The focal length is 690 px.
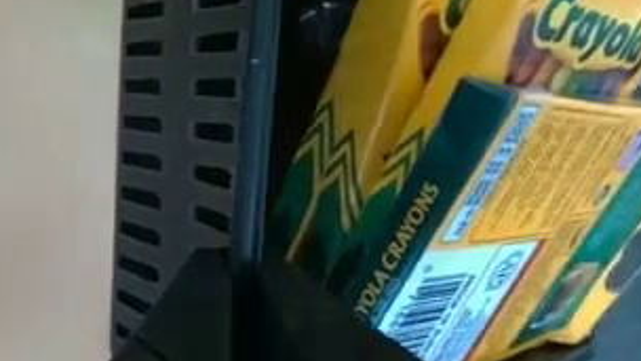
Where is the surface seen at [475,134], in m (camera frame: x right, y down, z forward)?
(0.025, -0.008, 0.122)

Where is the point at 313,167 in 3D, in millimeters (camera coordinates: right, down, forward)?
(-2, -2, 132)

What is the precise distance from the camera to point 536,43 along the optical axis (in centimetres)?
12.9

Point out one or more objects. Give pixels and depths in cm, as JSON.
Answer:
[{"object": "yellow boxes", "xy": [519, 106], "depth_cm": 12.2}, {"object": "black slotted bin", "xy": [182, 150], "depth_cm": 12.3}]

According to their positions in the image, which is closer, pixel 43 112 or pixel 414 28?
pixel 414 28

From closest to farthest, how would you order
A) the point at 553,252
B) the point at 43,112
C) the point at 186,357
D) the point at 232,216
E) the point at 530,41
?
the point at 186,357
the point at 232,216
the point at 530,41
the point at 553,252
the point at 43,112

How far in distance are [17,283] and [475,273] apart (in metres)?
0.28

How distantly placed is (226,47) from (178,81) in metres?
0.02

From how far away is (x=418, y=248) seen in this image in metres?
0.13

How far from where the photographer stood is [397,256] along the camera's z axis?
127 mm

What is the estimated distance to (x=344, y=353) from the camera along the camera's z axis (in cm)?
7.4

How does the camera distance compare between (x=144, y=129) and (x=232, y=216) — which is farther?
(x=144, y=129)

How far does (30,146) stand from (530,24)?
305 mm

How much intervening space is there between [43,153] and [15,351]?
0.11 meters

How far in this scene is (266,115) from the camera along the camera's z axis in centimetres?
10.4

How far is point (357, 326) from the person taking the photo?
0.08 metres

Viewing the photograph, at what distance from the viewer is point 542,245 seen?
0.16 metres

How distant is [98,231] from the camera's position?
0.38 meters
